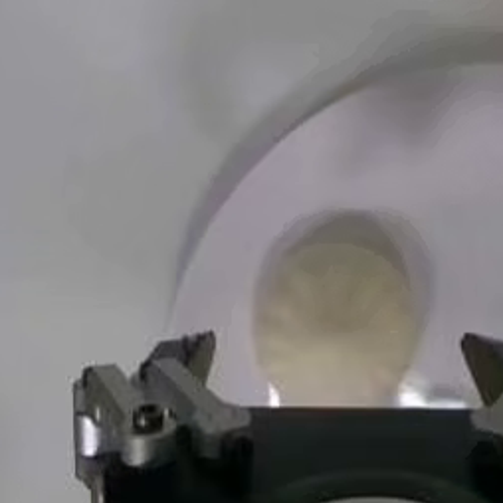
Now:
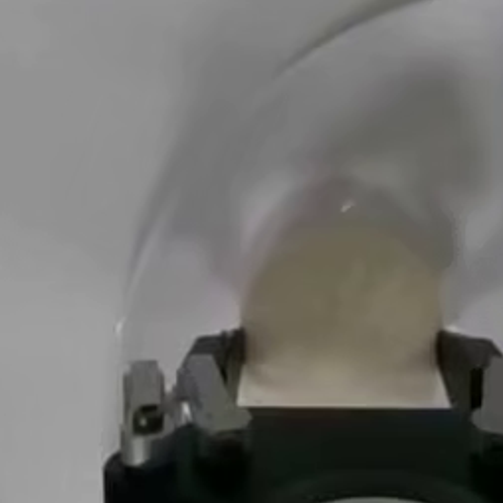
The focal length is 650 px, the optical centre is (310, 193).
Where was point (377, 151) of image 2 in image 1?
[357, 191]
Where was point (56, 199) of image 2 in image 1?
[109, 227]
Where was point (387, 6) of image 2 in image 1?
[365, 80]
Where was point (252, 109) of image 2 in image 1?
[264, 160]
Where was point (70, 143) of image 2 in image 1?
[120, 183]
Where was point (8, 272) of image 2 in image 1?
[70, 284]
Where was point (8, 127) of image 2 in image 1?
[72, 171]
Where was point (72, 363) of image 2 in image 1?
[119, 356]
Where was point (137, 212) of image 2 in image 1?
[172, 237]
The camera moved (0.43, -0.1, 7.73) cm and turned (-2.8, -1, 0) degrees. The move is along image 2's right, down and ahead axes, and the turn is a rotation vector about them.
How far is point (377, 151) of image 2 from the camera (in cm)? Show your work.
Same point in image 1: (357, 191)
Lens distortion: small
Without the rotation = (357, 191) rotated by (2.8, 1, 0) degrees = (368, 159)
Disparity in x = 368 - 377 = -9 px, too small to triangulate
Depth: about 24.1 cm
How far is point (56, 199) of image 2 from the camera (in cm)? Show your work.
Same point in image 1: (109, 227)
Lens distortion: small
Without the rotation = (109, 227) rotated by (2.8, 1, 0) degrees = (122, 195)
Disparity in x = 122 - 56 = 66 px
Pixels from centre = 122 - 310 = -188 px
Depth = (focal length * move right - pixels from centre * move ahead) / disparity = (650 * 0.43 - (-188) * 7.73) / 66 = (279.5 - (-1453.24)) / 66 = 1732.74 / 66 = 26.3 cm
